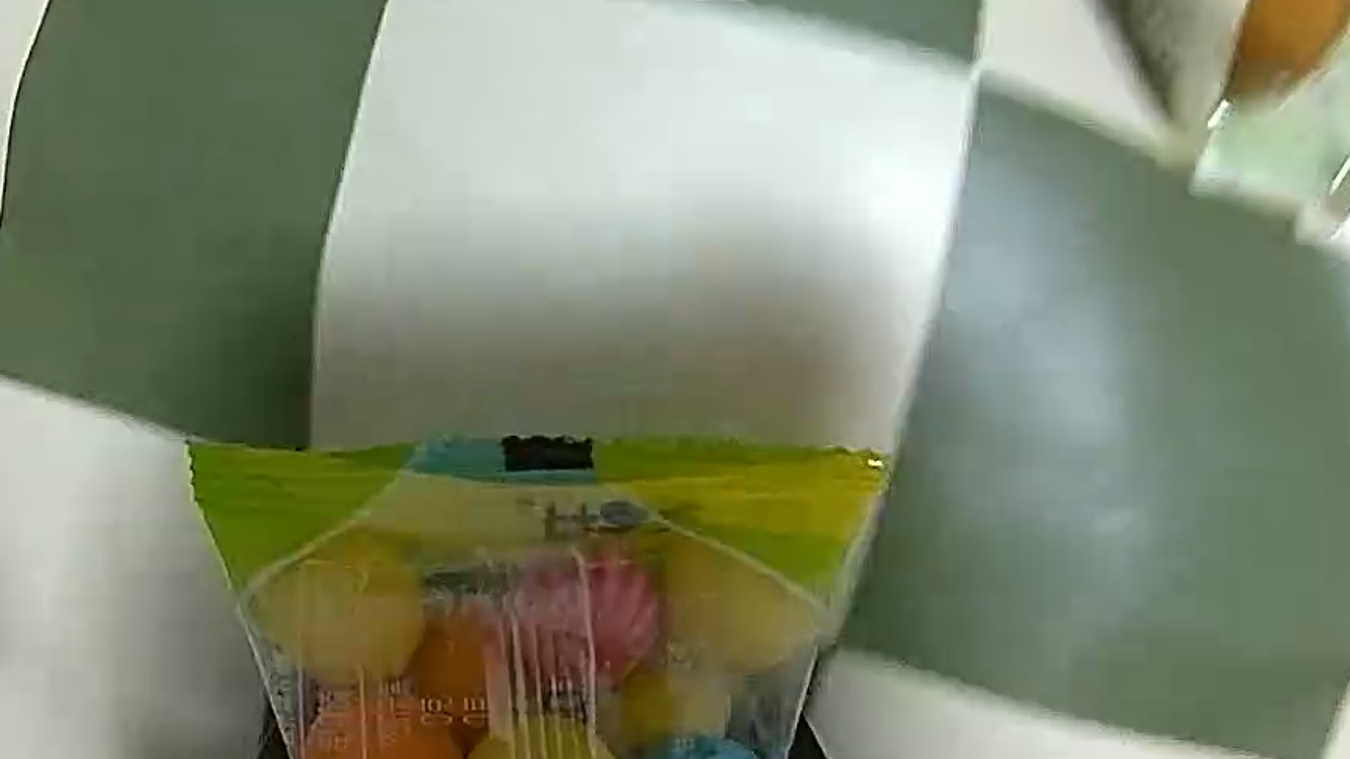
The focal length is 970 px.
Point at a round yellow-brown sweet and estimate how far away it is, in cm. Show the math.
Pixel: (341, 608)
Edge pixels: (299, 561), (405, 667)
Size in the image = √((405 − 299)² + (667 − 561)²) = 150 px
Actual size ≈ 1.5 cm
Distance = focal length × actual size / size in the image = 970 × 1.5 / 150 = 9.7 cm
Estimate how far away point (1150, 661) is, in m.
0.11
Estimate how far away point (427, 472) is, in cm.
9.5
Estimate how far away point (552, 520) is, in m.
0.10
